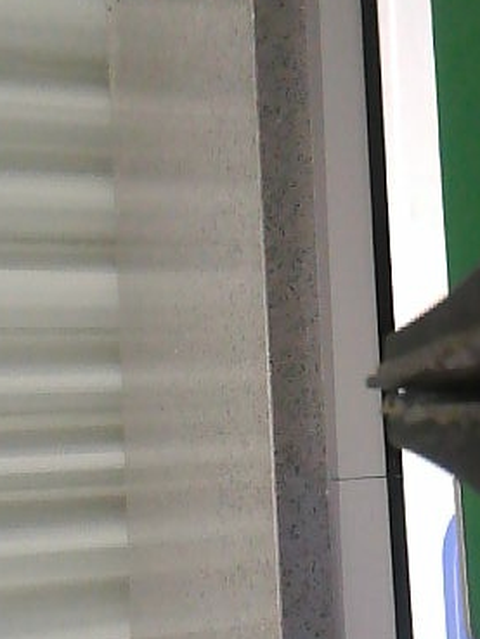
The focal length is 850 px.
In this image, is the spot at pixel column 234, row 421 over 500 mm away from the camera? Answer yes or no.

Yes

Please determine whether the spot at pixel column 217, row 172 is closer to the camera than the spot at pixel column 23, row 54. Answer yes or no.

Yes

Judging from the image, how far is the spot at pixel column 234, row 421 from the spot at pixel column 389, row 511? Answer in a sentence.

They're about 134 mm apart.

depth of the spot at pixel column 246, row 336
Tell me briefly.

Depth: 612 mm.

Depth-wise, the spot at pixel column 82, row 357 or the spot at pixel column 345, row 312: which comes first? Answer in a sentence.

The spot at pixel column 345, row 312 is in front.

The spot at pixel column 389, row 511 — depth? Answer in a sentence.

Its depth is about 592 mm.

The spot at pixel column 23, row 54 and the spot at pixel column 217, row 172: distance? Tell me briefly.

roughly 537 mm

